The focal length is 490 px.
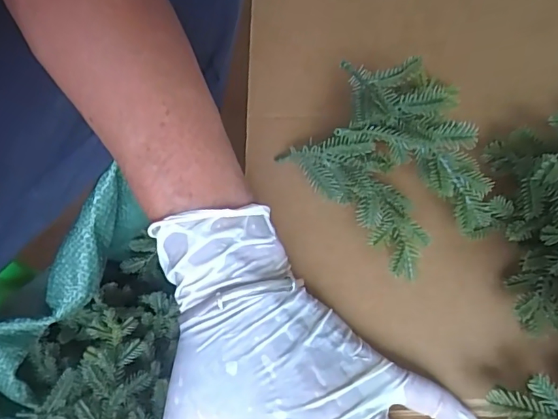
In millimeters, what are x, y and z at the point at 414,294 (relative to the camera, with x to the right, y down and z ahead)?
(76, 48, 274)

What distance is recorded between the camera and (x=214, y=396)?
215 millimetres

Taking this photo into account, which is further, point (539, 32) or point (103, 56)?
point (539, 32)

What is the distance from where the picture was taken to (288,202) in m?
0.306

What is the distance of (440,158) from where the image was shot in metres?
0.271

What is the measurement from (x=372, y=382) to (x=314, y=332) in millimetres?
36

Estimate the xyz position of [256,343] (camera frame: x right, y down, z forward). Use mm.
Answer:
(-10, 61, 221)

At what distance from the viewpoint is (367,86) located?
293 mm

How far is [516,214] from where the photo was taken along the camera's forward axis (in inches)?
10.56

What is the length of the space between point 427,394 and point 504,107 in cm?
21.6

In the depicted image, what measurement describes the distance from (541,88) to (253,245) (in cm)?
25.5

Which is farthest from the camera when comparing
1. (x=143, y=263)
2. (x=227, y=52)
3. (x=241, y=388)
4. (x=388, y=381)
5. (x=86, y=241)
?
(x=143, y=263)

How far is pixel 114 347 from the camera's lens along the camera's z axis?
396 mm

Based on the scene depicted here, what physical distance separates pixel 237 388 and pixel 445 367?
0.379ft

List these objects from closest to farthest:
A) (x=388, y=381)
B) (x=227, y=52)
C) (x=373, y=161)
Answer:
(x=388, y=381) < (x=373, y=161) < (x=227, y=52)

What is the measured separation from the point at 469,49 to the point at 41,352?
43.1 cm

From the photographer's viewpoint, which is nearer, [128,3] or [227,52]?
[128,3]

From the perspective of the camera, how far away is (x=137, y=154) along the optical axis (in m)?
0.233

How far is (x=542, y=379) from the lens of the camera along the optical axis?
234mm

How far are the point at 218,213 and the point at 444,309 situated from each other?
0.451 ft

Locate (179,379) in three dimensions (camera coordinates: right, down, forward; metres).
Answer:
(-0.046, 0.078, 0.223)

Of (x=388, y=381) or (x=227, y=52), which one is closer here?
(x=388, y=381)

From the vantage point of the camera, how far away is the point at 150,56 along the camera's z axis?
0.234 metres
